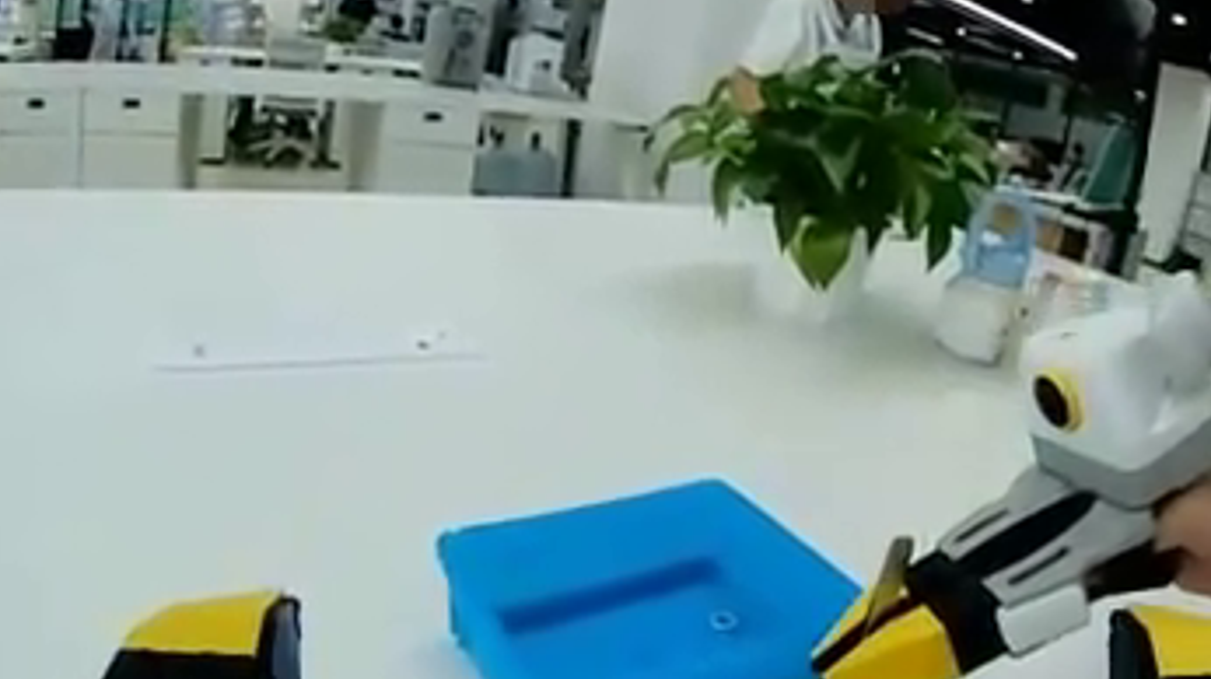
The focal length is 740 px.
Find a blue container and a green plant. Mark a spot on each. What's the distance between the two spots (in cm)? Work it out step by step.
Blue container: pixel (628, 624), depth ≈ 33.6 cm
Green plant: pixel (855, 152), depth ≈ 73.2 cm
Difference in the image plane ≈ 34.2 cm
Depth difference = 73.2 - 33.6 = 39.6 cm
Distance = √(difference in the image plane² + depth difference²) = √(34.2² + 39.6²) = 52.3 cm
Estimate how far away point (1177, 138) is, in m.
4.728
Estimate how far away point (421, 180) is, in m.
2.637
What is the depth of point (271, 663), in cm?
7.4
